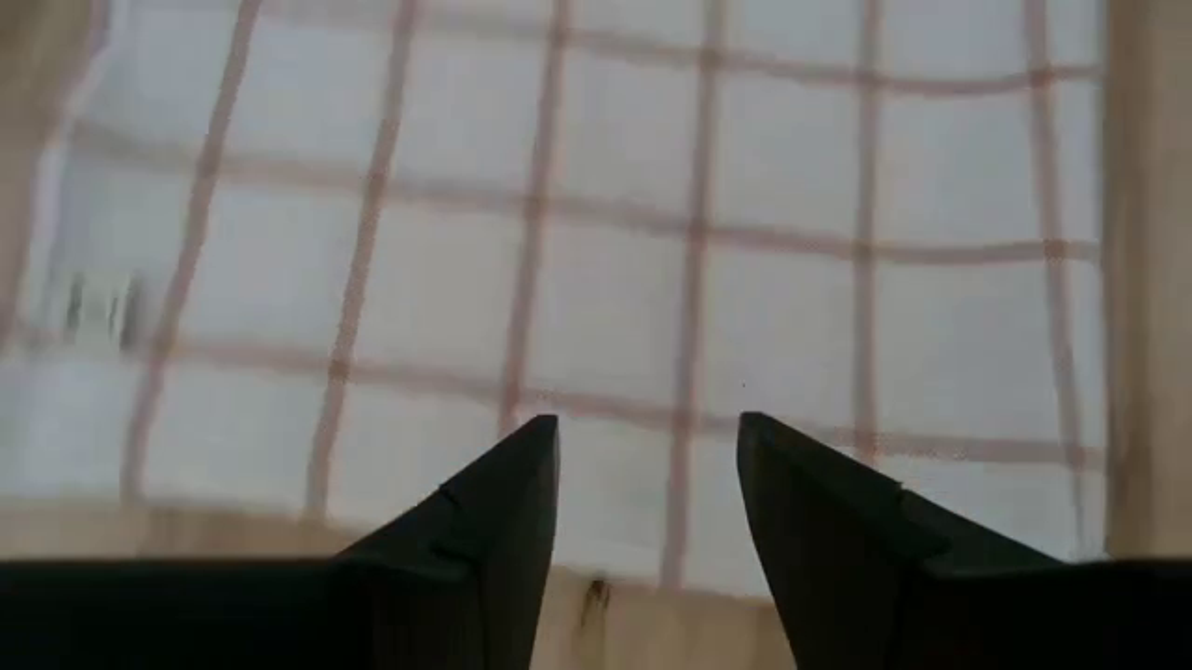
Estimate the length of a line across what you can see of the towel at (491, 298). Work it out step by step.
Actual span: about 38.1 cm
Endpoints: (19, 298), (1101, 298)
Apparent span = 1101 - 19 = 1082 px
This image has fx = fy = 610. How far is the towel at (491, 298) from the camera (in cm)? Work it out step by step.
Depth = focal length * actual span / apparent span = 610 * 38.1 / 1082 = 21.5 cm
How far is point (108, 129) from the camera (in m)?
0.224
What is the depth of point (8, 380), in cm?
20.7
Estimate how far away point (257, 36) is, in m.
0.231
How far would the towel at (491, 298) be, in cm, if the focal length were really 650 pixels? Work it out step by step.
Depth = focal length * actual span / apparent span = 650 * 38.1 / 1082 = 22.9 cm
